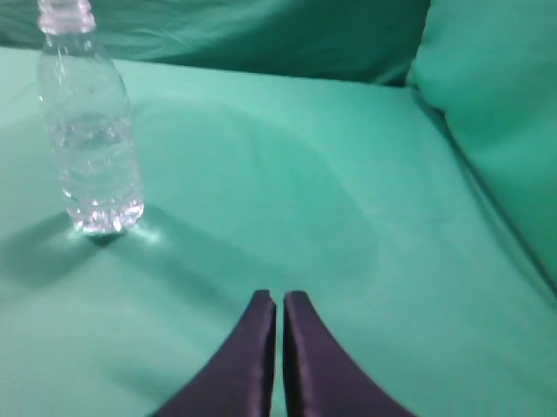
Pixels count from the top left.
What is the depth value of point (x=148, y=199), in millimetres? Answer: Point (x=148, y=199) sits about 391 millimetres away.
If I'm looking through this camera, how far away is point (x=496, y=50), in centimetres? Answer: It's roughly 45 centimetres from the lens.
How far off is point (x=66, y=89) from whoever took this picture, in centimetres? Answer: That's 28 centimetres.
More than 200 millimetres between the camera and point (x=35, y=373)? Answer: yes
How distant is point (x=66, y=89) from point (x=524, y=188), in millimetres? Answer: Approximately 375 millimetres.
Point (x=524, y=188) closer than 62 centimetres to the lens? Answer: yes
